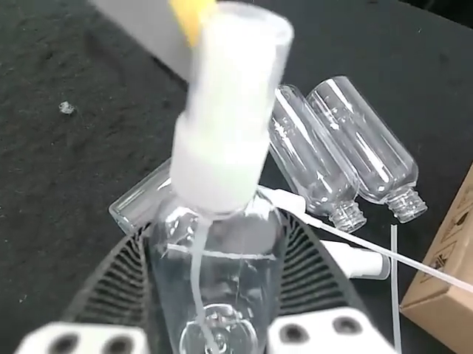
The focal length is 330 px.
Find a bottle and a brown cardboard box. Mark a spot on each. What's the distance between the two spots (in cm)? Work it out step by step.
Bottle: pixel (386, 169), depth ≈ 22.3 cm
Brown cardboard box: pixel (439, 306), depth ≈ 17.3 cm
Difference in the image plane ≈ 7.1 cm
Depth difference = 22.3 - 17.3 = 5.0 cm
Straight-line distance = √(difference in the image plane² + depth difference²) = √(7.1² + 5.0²) = 8.7 cm
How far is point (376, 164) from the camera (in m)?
0.225
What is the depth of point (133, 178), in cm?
24.4
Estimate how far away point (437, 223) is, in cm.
23.5
